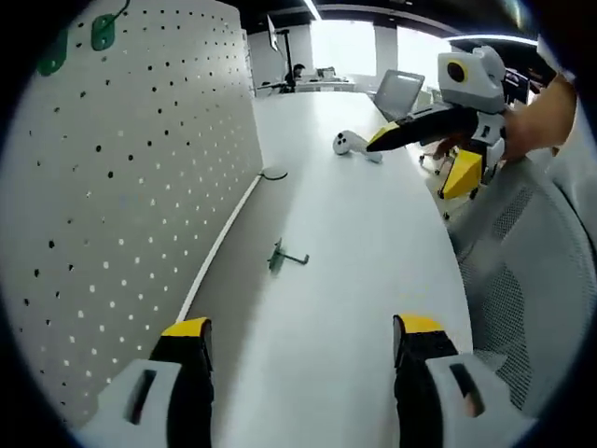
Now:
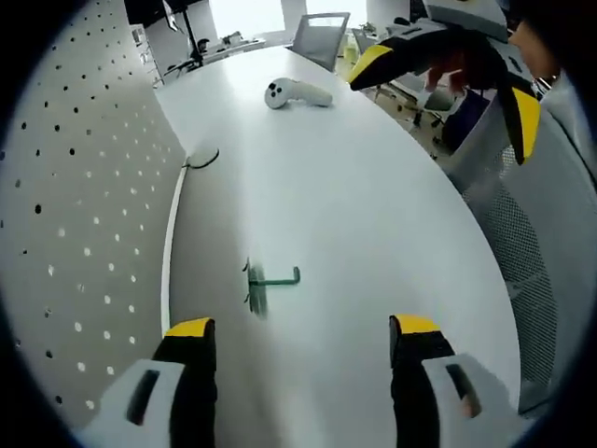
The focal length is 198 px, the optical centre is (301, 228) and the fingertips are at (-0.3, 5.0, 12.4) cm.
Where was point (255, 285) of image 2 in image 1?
[278, 254]
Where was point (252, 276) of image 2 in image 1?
[278, 250]
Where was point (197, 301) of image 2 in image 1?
[232, 264]
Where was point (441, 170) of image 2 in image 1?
[445, 229]
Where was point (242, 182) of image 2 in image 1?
[297, 199]
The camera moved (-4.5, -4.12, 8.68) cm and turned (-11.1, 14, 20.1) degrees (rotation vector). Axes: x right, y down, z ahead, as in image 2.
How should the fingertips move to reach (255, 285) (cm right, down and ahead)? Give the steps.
Same point in image 1: (278, 254)
Lens distortion: small
With the camera's turn undone = (278, 254) rotated by (11.1, -14, -20.1) degrees = (232, 232)
Parallax in y = 232 - 285 = -53 px
Pixels from centre = 232 - 228 = 4 px
Depth = (focal length * move down - pixels from centre * move ahead) / parallax = (198 * (-4.12) - 4 * 8.68) / (-53) = (-815.76 - 34.72) / (-53) = -850.48 / (-53) = 16.0 cm
Right of the camera ≈ -3.9 cm
Down from the camera ≈ 4.9 cm
From the fingertips = (right, down, depth) - fingertips = (-3.9, 4.9, 16.0) - (-0.3, 5.0, 12.4) = (-3.6, -0.1, 3.6) cm
Is that point where the fingertips would close? no
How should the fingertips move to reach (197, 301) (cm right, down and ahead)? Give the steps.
Same point in image 1: (232, 264)
Lens distortion: too large to triangulate
Depth ≈ 15.4 cm
Right of the camera ≈ -9.5 cm
Down from the camera ≈ 6.8 cm
From the fingertips = (right, down, depth) - fingertips = (-9.5, 6.8, 15.4) - (-0.3, 5.0, 12.4) = (-9.2, 1.8, 3.0) cm
Is that point where the fingertips would close? no
